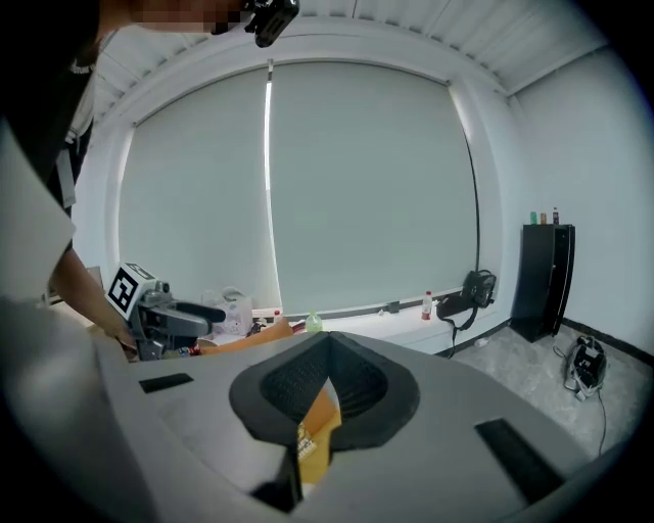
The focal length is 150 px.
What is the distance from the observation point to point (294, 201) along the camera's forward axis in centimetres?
100.9

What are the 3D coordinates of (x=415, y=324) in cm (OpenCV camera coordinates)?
(60.2, 47.2, 94.8)

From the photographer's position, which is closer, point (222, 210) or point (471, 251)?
point (222, 210)

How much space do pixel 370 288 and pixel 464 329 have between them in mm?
832

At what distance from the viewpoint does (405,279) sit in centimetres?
111.3

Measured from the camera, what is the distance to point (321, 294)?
1087 mm

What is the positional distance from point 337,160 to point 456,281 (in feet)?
4.641

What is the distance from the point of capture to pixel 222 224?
3.124 feet

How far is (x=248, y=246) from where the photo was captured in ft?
3.311

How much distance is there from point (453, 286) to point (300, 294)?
1317 mm

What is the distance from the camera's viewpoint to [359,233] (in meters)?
1.051

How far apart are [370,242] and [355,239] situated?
11.3 centimetres

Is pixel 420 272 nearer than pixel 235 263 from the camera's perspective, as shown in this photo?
No

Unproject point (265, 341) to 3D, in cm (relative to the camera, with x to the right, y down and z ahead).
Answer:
(-26.0, 34.6, 55.7)

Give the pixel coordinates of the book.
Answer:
(309,442)

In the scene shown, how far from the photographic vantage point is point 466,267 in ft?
3.762

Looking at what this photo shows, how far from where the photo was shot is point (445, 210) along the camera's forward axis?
1068mm
